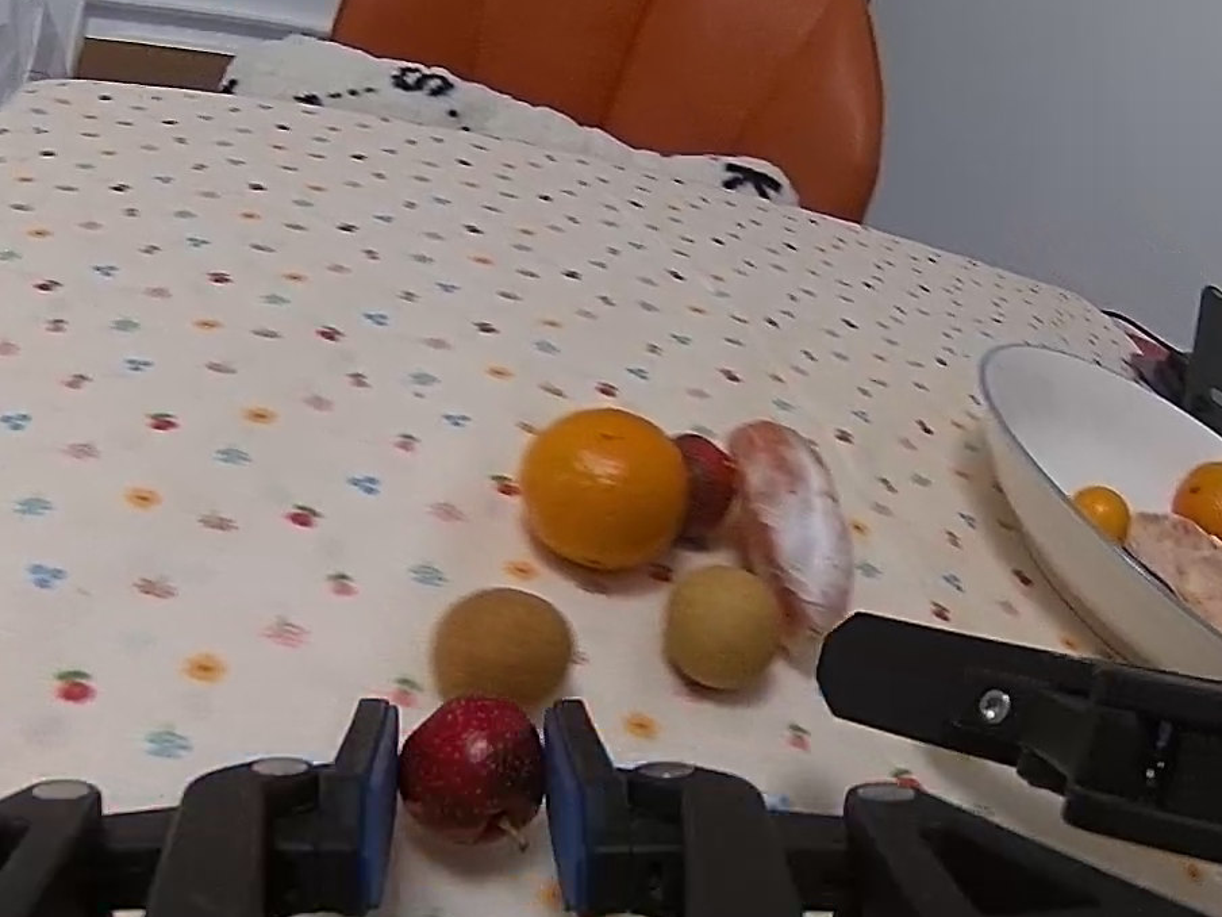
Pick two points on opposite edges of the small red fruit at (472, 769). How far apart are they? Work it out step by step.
Actual size ≈ 2.2 cm
Endpoints: (472, 695), (472, 843)
Apparent size = 843 - 695 = 148 px
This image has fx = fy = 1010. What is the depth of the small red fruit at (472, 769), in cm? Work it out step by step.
Distance = focal length · actual size / apparent size = 1010 · 2.2 / 148 = 15.0 cm
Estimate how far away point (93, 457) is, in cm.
22.9
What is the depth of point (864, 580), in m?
0.273
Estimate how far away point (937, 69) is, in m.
1.495
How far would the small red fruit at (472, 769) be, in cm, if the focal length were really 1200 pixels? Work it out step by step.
Distance = focal length · actual size / apparent size = 1200 · 2.2 / 148 = 17.8 cm
